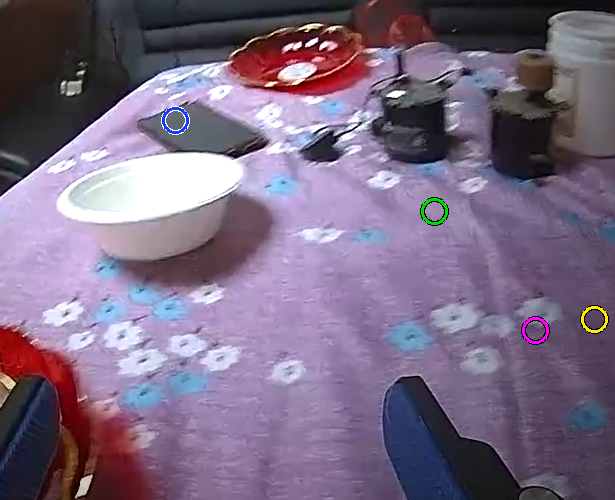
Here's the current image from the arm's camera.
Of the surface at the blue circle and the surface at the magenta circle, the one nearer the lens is the surface at the magenta circle.
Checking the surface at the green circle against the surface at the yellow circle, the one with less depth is the surface at the yellow circle.
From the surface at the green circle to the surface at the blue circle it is 32.3 cm.
